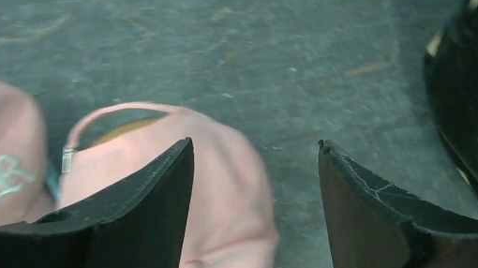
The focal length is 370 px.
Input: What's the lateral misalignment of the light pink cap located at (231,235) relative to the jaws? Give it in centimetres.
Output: That's 1.7 centimetres left.
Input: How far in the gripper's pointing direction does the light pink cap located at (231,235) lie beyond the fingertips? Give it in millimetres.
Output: Roughly 12 millimetres ahead of the tips.
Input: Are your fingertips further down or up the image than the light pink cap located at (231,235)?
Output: The fingertips are further up in the image.
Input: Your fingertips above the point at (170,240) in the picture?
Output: Yes.
